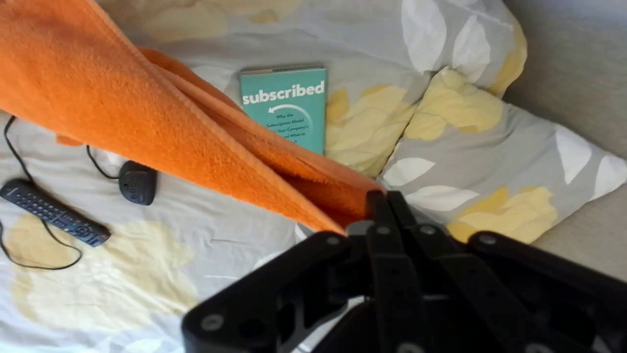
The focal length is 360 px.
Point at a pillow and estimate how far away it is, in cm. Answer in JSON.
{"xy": [491, 167], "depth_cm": 73.1}
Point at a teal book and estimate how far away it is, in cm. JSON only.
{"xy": [284, 92], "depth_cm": 68.2}
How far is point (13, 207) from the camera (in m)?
0.702
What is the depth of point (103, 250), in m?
0.813
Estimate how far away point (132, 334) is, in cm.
97.9
